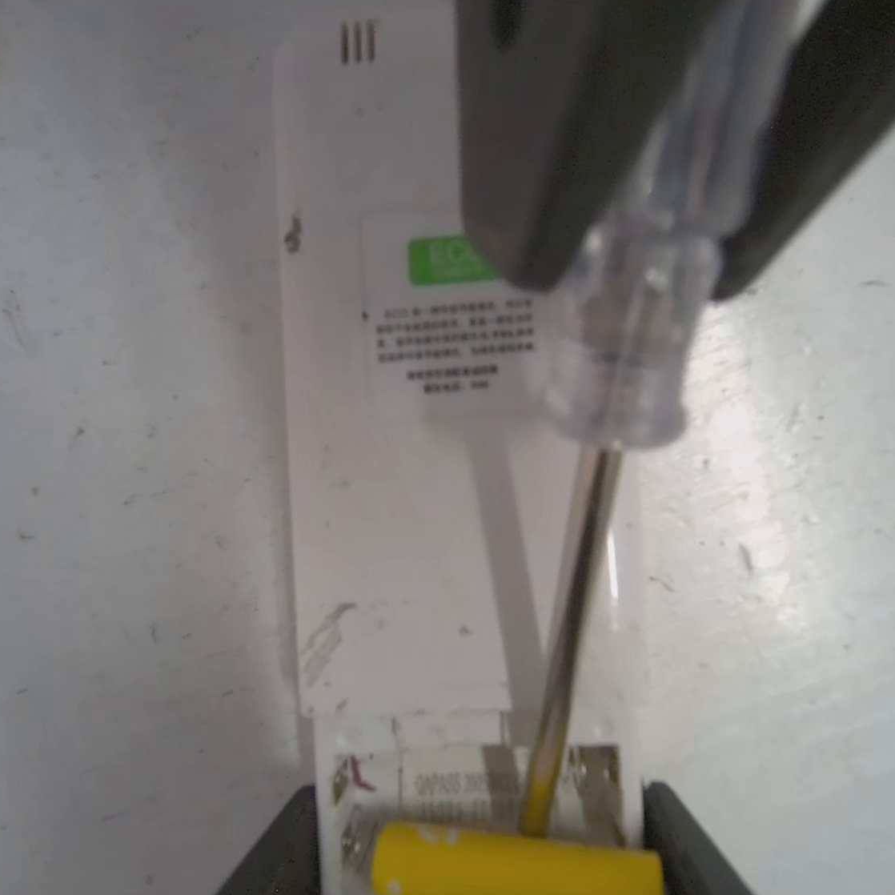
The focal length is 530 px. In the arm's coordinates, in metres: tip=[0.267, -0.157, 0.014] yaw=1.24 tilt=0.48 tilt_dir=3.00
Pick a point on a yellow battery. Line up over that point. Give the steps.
Yellow battery: pixel (585, 888)
Spot straight below the gripper: (467, 817)
Error right in the picture ≈ 0.018 m
Error up in the picture ≈ 0.000 m
Picture right, in the arm's axes = (cos(yaw), sin(yaw)) = (cos(1.24), sin(1.24)) = (0.325, 0.946)
Picture up, in the arm's axes = (-sin(yaw), cos(yaw)) = (-0.946, 0.325)
Move = error right · picture right + error up · picture up = 0.018 · (0.325, 0.946) + 0.000 · (-0.946, 0.325) = (0.006, 0.017) m
Target = tip + move = (0.267, -0.157) + (0.006, 0.017) = (0.273, -0.140) m
Distance to move = √(0.006² + 0.017²) = 0.018 m
Lined up before moving (within 0.02 m)? 0.018 < 0.02, so yes
